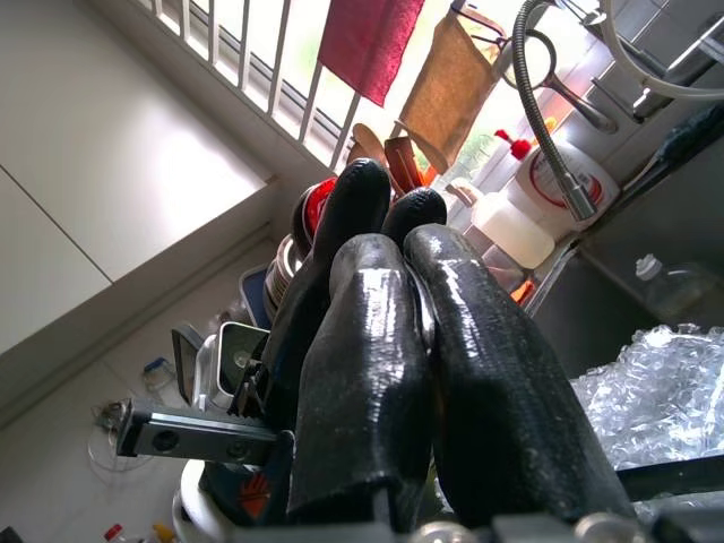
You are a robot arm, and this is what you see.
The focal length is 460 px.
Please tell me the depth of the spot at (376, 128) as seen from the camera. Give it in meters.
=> The spot at (376, 128) sits about 0.876 meters away.
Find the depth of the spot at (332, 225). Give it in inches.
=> Roughly 5.3 inches from the viewpoint.
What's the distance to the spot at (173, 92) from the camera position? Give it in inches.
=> I'd say 45.5 inches.
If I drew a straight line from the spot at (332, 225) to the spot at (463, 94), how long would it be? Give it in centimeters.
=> Approximately 65.9 centimeters.
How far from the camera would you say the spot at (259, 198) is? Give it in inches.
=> 44.9 inches.
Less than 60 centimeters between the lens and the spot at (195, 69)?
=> Nope
